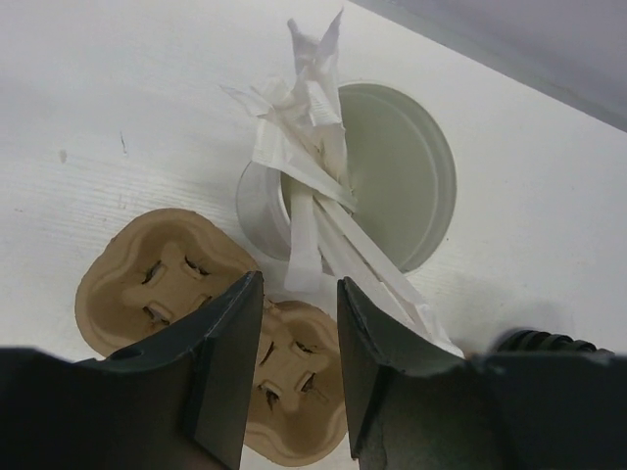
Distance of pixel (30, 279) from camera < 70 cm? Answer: Yes
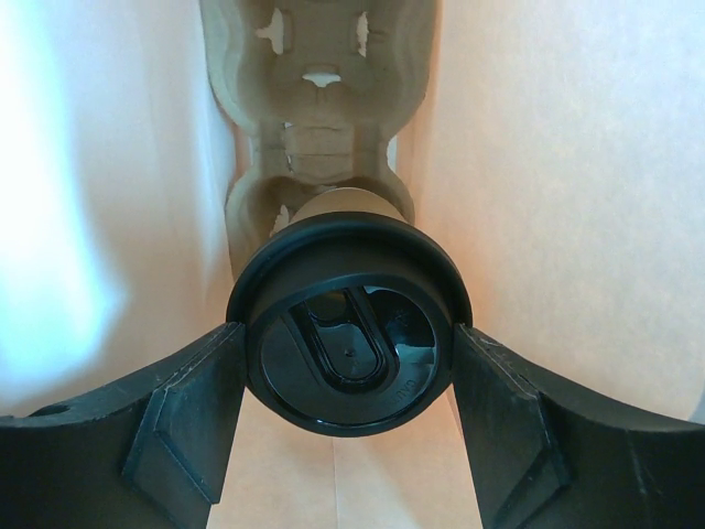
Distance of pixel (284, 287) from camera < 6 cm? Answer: No
